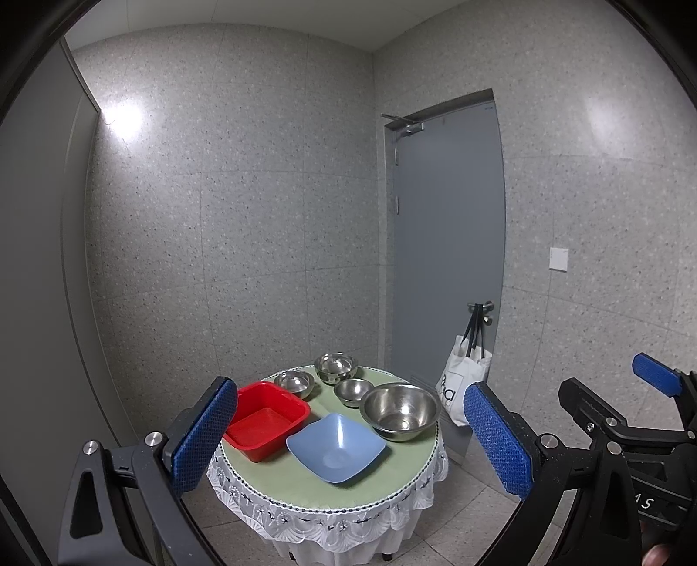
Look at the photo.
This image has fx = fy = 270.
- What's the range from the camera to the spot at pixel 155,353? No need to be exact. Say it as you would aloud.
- Four feet.
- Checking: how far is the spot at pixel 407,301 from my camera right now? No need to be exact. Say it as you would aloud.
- Six feet.
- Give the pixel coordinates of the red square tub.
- 265,418
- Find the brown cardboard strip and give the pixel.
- No brown cardboard strip in view.
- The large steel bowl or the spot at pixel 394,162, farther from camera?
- The spot at pixel 394,162.
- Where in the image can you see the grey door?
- 449,261
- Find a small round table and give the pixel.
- 330,488
